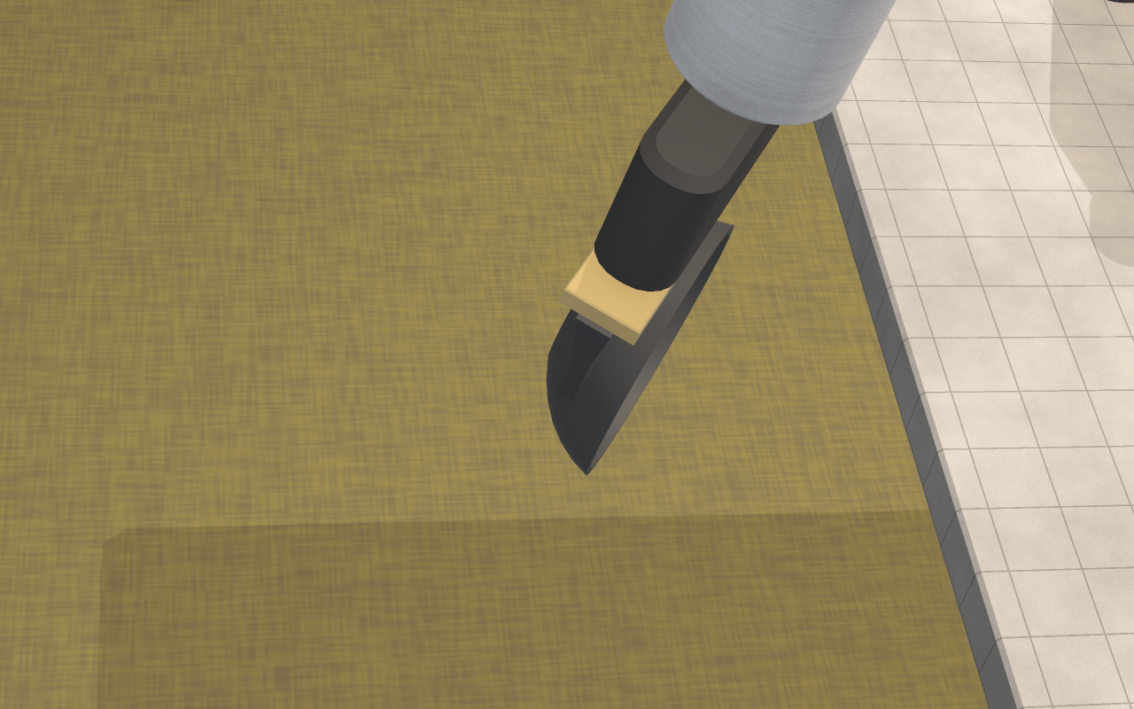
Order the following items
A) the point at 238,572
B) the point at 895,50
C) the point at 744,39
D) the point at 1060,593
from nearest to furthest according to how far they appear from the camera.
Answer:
the point at 744,39 → the point at 1060,593 → the point at 895,50 → the point at 238,572

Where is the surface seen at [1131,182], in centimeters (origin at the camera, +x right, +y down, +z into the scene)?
(29.3, -8.9, 103.5)

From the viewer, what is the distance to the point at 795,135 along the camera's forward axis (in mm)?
2395

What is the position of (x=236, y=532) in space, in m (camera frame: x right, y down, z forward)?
(-0.315, 0.170, 1.908)

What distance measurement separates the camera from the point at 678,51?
1.718 feet

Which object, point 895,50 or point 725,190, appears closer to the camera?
point 725,190

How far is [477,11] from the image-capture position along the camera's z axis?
2.473m

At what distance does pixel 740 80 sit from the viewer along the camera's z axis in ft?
1.684

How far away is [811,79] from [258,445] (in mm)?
1523

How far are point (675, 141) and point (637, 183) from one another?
1.5cm

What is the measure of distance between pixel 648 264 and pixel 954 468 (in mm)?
399

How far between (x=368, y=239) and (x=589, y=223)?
252mm

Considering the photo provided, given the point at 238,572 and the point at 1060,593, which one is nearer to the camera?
the point at 1060,593

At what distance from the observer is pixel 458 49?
95.28 inches

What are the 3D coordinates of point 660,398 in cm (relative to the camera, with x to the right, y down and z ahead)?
(9.8, 4.6, 209.0)

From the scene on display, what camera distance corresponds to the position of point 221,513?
6.300 ft

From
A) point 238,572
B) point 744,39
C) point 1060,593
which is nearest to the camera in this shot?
point 744,39

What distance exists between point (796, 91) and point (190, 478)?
1503 millimetres

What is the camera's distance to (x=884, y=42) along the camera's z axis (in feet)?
3.559

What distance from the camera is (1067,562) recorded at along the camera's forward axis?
2.828 ft

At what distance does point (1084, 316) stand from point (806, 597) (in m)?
1.013

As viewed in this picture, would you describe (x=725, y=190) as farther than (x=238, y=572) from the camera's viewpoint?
No

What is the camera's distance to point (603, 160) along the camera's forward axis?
2.322 metres
